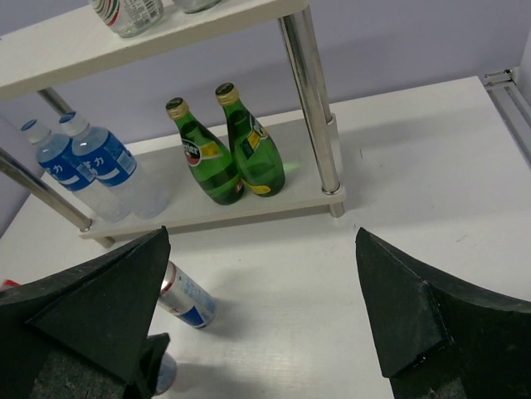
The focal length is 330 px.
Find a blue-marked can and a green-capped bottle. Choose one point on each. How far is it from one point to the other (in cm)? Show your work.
Blue-marked can: pixel (183, 298), depth ≈ 41.9 cm
Green-capped bottle: pixel (253, 149), depth ≈ 44.6 cm
Offset in the image plane ≈ 21.5 cm
Depth offset = 44.6 − 41.9 = 2.7 cm
Distance = √(offset in the image plane² + depth offset²) = √(21.5² + 2.7²) = 21.7 cm
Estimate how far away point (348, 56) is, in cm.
65.0
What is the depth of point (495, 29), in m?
0.588
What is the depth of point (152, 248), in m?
0.130
